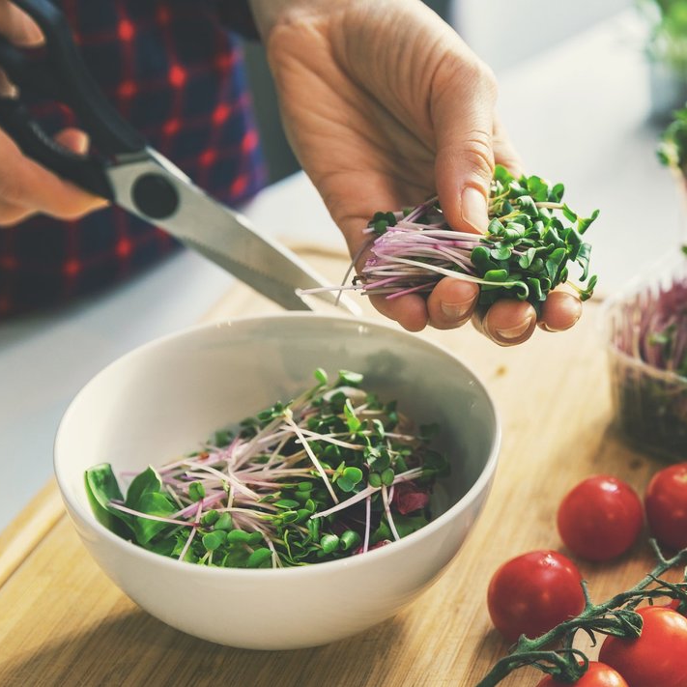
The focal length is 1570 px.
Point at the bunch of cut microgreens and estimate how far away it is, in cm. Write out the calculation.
Position in the image: (284, 484)
Edges: (100, 519), (438, 452)
Apparent span = sqrt((438 - 100)^2 + (519 - 452)^2) = 345 px
Actual span: about 12.0 cm
Depth = focal length * actual span / apparent span = 1570 * 12.0 / 345 = 54.6 cm
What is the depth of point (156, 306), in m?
0.762
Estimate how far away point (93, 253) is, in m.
0.756
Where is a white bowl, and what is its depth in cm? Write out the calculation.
Position in the image: (232, 390)
Edges: (55, 471), (493, 471)
Apparent span = 493 - 55 = 438 px
Actual span: about 16.0 cm
Depth = focal length * actual span / apparent span = 1570 * 16.0 / 438 = 57.4 cm
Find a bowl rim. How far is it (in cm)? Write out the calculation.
Position in the image: (299, 569)
Edges: (51, 468), (500, 443)
Apparent span = sqrt((500 - 51)^2 + (468 - 443)^2) = 450 px
Actual span: about 14.3 cm
Depth = focal length * actual span / apparent span = 1570 * 14.3 / 450 = 49.9 cm
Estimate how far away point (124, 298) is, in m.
0.768
